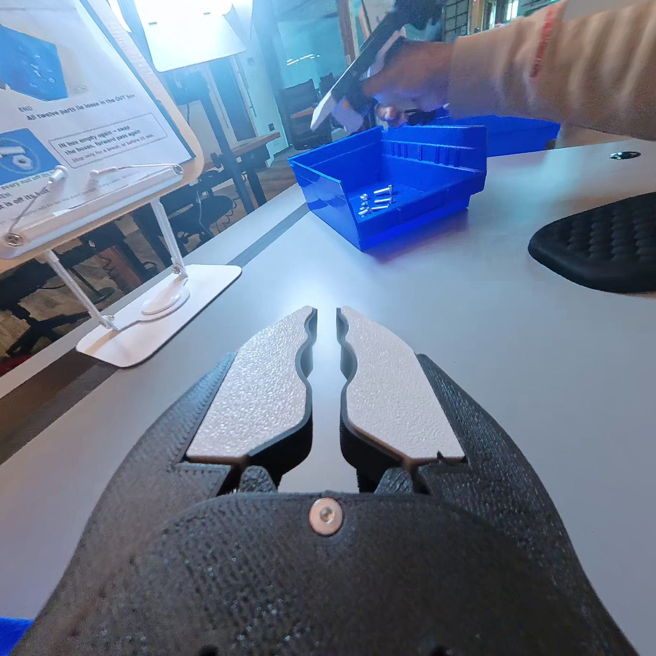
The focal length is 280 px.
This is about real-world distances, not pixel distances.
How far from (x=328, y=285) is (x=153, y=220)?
189.3 cm

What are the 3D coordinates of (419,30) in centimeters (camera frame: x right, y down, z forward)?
(10.5, -34.0, 31.5)

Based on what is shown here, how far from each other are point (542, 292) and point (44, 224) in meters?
0.476

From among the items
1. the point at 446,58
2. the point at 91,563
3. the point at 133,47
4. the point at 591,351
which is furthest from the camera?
the point at 133,47

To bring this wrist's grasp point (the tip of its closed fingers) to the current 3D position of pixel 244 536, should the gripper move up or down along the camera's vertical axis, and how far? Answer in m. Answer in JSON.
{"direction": "down", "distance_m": 0.044}

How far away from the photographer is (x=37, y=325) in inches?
73.38

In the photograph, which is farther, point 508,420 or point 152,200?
point 152,200

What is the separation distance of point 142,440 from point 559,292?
332mm

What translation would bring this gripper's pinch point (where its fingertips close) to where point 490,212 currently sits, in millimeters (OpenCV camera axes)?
(239, -160, 259)

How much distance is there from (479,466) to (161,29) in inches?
30.18

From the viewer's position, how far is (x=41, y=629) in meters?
0.041

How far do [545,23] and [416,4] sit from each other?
0.129 metres

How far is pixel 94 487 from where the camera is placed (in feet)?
0.740

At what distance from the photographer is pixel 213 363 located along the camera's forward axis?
305 mm

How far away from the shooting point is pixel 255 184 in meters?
2.360

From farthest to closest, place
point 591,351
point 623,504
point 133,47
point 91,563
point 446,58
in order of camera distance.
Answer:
point 133,47, point 446,58, point 591,351, point 623,504, point 91,563

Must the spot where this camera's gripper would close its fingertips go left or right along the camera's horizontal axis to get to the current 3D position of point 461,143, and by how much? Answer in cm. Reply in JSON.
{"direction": "right", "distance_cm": 19.7}

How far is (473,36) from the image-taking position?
298 mm

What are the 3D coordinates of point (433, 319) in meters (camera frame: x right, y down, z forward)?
(0.104, -0.008, 0.273)

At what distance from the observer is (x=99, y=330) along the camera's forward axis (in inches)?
16.42

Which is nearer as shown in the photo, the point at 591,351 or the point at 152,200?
the point at 591,351

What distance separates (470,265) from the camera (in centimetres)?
32.3

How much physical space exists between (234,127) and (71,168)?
5358 mm

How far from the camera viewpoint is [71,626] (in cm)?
3.9

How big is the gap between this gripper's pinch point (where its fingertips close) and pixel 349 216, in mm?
270

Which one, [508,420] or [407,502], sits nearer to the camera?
[407,502]

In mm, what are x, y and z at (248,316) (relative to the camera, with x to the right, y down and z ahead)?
(-102, -14, 356)
